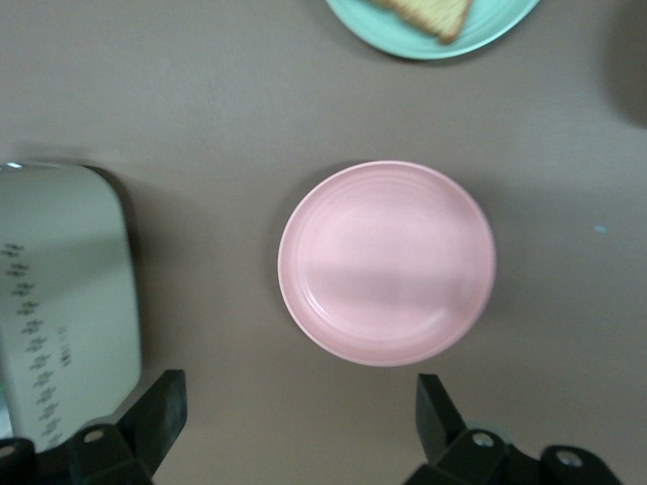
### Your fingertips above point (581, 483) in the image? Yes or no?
Yes

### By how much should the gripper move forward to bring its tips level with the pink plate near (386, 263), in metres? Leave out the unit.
0.222

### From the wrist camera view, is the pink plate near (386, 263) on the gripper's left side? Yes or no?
No

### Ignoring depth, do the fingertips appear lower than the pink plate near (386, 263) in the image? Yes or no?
Yes

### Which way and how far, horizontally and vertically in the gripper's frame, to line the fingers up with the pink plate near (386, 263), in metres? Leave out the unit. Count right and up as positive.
0.068, 0.027

